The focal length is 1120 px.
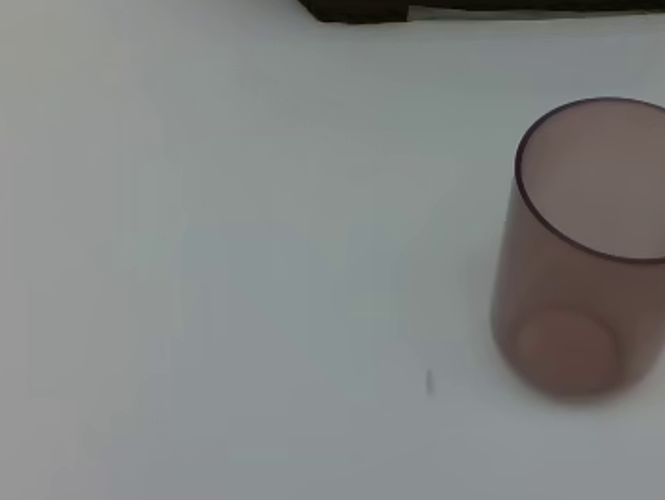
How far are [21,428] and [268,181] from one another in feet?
0.468

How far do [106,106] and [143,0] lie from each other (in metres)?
0.071

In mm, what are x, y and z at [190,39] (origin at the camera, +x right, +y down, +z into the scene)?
(-65, -96, 521)

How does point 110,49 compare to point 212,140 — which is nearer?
point 212,140

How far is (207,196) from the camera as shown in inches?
18.28

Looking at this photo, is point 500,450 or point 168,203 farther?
point 168,203

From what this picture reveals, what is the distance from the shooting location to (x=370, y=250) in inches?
17.70

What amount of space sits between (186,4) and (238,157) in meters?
0.100

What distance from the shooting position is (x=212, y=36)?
52.2 centimetres

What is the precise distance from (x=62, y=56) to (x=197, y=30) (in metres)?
0.062

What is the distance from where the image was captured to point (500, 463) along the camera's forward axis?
1.288 ft

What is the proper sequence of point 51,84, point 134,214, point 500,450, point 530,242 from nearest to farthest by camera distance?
point 530,242, point 500,450, point 134,214, point 51,84

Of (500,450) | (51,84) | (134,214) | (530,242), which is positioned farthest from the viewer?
(51,84)

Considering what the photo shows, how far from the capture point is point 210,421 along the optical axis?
15.77 inches

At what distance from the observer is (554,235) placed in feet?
1.101

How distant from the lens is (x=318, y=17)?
20.96 inches

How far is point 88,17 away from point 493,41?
0.188 meters

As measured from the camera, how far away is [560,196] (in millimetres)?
392

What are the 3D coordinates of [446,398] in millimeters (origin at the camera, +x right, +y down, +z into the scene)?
(42, 54, 408)

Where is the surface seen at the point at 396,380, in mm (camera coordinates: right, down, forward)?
(24, 48, 413)

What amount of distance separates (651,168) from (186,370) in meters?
0.179

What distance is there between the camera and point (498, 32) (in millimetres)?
531

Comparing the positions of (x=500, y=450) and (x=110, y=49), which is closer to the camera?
(x=500, y=450)
